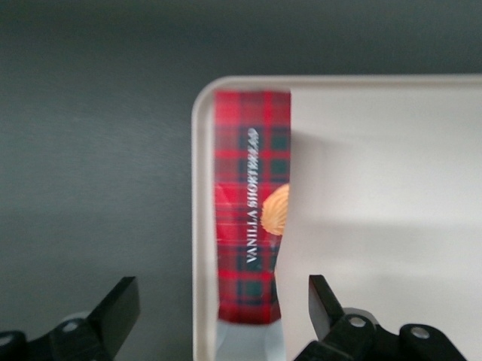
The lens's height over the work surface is 10 inches.
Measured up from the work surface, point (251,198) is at 4 inches.
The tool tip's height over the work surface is 3 inches.
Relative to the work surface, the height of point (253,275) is 4 inches.
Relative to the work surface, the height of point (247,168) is 4 inches.
